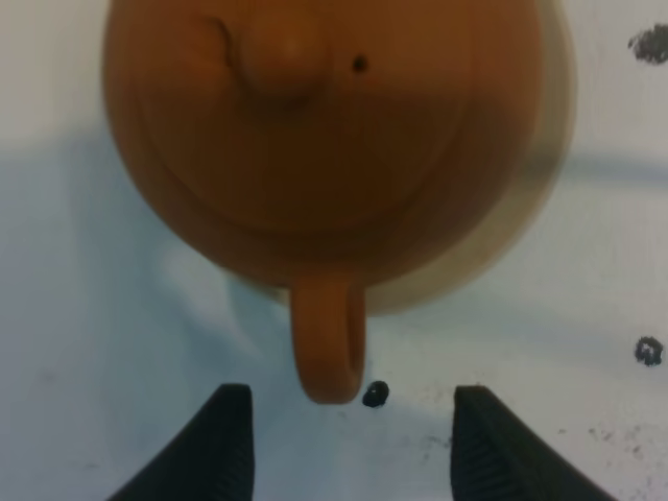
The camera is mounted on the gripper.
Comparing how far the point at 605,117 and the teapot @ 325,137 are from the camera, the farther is the point at 605,117.
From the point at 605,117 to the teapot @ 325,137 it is 3.5 inches.
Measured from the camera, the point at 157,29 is 4.2 inches away.
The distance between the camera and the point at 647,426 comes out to 6.5 inches.
